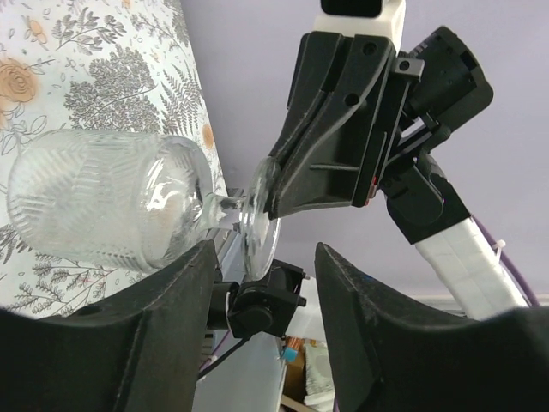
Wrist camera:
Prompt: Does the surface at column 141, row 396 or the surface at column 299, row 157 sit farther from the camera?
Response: The surface at column 299, row 157

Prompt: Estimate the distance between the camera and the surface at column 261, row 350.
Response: 74.2 centimeters

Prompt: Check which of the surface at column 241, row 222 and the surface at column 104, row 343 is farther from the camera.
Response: The surface at column 241, row 222

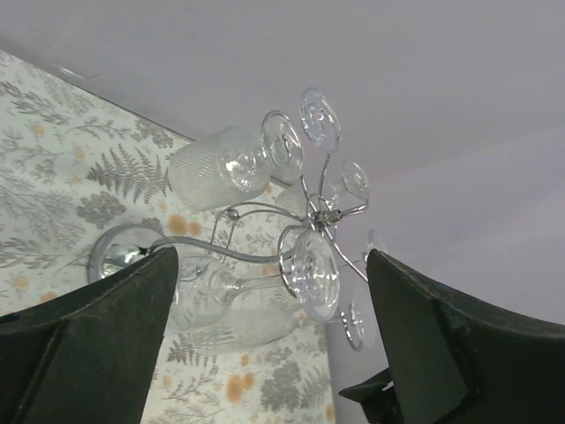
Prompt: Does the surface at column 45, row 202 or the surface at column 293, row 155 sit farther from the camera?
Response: The surface at column 45, row 202

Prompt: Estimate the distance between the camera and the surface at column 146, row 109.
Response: 61.4 centimeters

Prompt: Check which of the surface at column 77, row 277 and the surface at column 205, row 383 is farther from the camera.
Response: The surface at column 205, row 383

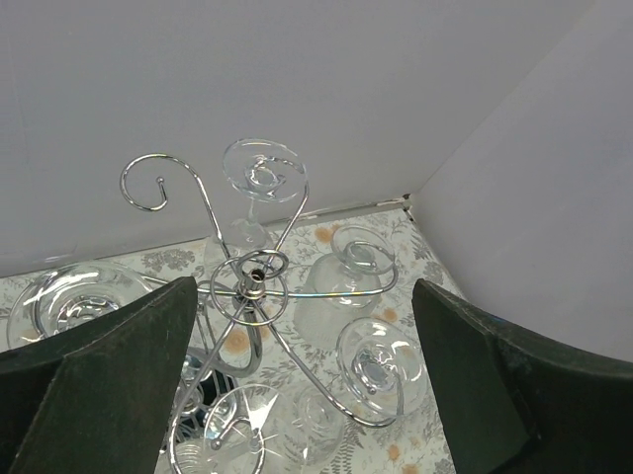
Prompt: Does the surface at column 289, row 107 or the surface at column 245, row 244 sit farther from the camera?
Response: The surface at column 289, row 107

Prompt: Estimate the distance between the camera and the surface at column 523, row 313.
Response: 76.6 centimeters

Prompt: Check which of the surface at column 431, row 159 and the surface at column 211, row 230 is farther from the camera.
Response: The surface at column 431, row 159

